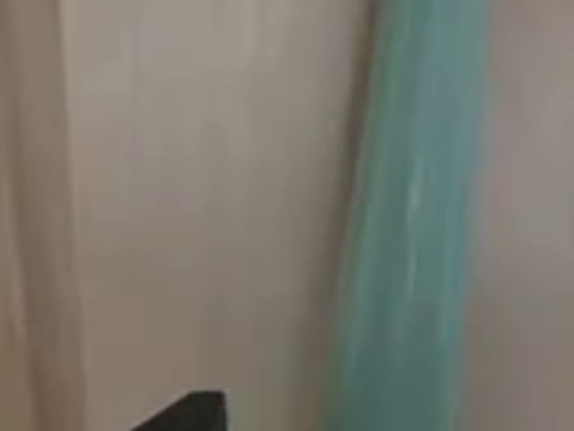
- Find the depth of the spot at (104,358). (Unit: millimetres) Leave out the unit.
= 124
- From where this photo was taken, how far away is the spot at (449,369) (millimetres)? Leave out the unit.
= 126
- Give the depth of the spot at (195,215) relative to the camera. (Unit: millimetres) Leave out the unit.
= 124
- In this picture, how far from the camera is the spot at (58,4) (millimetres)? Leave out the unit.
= 123
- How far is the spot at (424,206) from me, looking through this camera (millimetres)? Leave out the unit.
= 126
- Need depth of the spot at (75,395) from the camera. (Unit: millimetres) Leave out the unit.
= 124
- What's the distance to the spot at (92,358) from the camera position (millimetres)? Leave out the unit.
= 124
